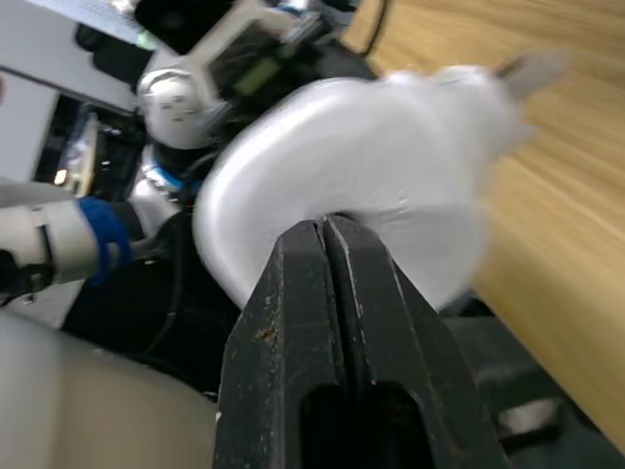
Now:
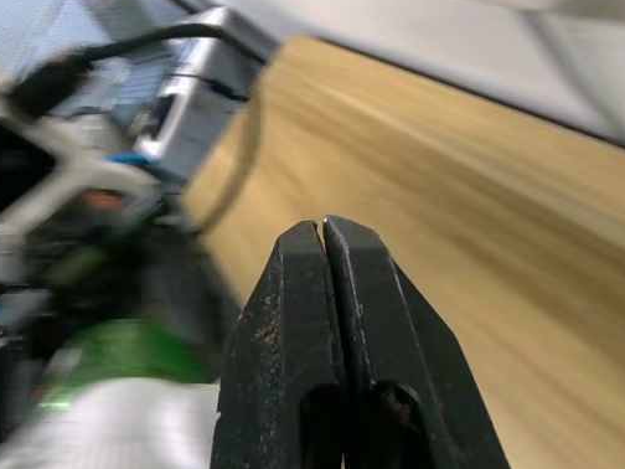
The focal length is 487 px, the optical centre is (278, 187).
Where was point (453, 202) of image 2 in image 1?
[607, 40]
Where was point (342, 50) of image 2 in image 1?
out of view
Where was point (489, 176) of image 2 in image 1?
out of view
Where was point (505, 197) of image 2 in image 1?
out of view
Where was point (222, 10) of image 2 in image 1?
out of view
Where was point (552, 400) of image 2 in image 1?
out of view
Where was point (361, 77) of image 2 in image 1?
out of view
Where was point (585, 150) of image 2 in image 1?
out of view
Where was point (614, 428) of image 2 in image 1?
out of view
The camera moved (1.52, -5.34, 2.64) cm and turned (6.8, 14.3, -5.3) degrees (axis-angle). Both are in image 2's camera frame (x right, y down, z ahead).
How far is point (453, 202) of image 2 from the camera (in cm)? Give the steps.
In image 1: (607, 40)
Lens distortion: too large to triangulate
Depth by eye: about 35.9 cm
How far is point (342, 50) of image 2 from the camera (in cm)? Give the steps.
In image 1: out of view, so can't triangulate
Depth by eye: about 54.8 cm
